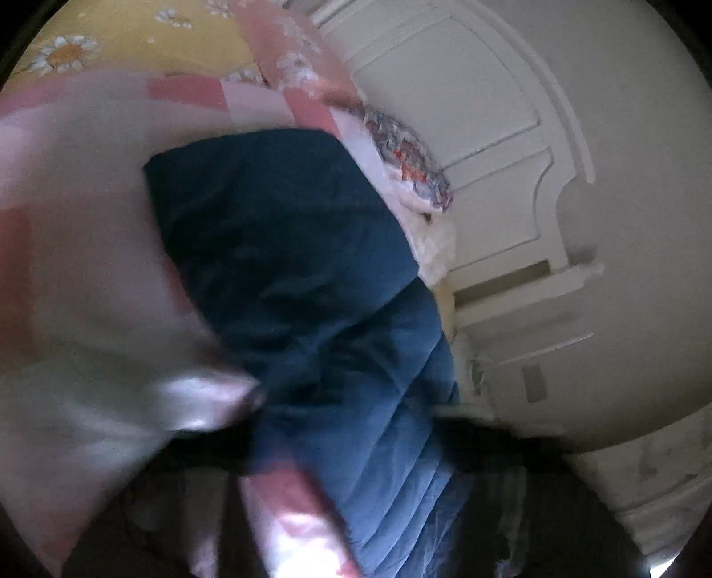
How much distance separates the camera from the spot at pixel (464, 128)?
[A] 14 inches
[B] 4 inches
[C] 28 inches
[D] 7 inches
[C] 28 inches

What's the range from the camera to the spot at pixel (537, 359)?
[A] 32 inches
[B] 65 inches
[C] 134 inches
[A] 32 inches

What is the distance between the camera and the spot at pixel (479, 355)?
[A] 10 inches
[B] 65 inches
[C] 35 inches
[D] 19 inches
[C] 35 inches

How far does the camera sit from the spot at pixel (473, 117)?
[A] 27 inches
[B] 57 inches
[A] 27 inches

